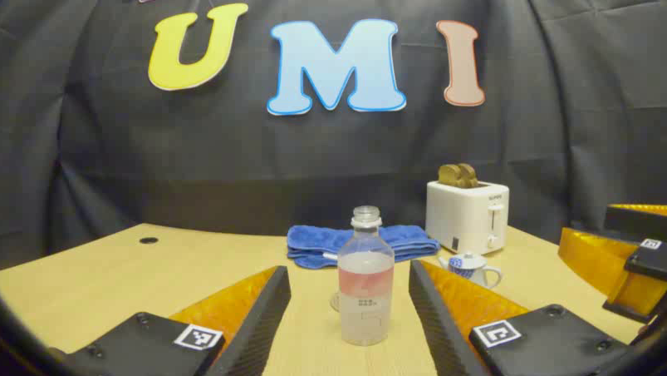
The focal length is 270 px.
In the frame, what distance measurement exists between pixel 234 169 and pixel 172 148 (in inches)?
8.63

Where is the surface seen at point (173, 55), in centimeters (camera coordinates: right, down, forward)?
(-51.7, -45.1, 62.7)

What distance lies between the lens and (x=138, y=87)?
25.28 inches

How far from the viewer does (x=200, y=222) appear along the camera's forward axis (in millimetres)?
719

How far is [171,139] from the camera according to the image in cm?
67.2

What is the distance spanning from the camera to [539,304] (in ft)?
0.94

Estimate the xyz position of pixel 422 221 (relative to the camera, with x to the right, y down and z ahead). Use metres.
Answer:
(0.247, 0.112, 0.712)

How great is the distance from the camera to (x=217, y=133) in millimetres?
672

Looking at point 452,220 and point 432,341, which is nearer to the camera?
point 432,341

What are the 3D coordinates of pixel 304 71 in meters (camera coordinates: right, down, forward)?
(-0.081, -0.353, 0.646)

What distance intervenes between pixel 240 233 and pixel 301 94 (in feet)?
1.55

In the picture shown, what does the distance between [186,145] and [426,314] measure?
762 millimetres

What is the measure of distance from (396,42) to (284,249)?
71.0cm

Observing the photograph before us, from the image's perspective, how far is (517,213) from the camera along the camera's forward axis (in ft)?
2.33

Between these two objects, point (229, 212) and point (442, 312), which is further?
point (229, 212)

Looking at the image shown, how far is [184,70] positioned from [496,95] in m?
0.96

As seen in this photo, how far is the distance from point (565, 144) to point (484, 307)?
992 mm

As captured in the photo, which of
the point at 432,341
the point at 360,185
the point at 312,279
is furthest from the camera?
the point at 360,185

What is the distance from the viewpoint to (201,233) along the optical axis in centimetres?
72.1

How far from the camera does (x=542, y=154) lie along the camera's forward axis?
2.237 ft

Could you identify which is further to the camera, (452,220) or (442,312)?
(452,220)

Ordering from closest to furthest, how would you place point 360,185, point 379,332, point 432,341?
1. point 432,341
2. point 379,332
3. point 360,185

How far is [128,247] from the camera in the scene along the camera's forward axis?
0.54 meters
